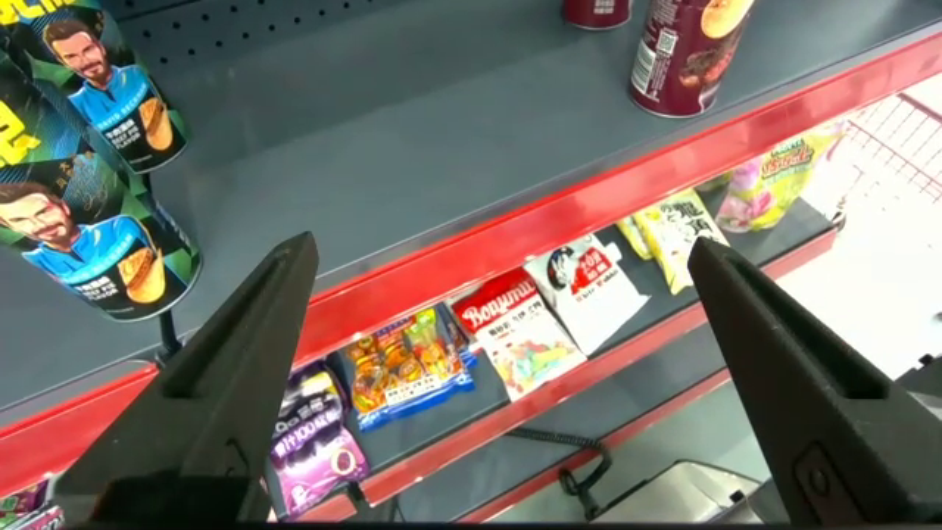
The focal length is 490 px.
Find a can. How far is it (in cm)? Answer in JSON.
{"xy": [692, 37], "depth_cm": 32.5}
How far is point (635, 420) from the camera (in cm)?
105.7
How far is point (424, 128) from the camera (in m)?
0.377
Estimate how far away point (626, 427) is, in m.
1.058
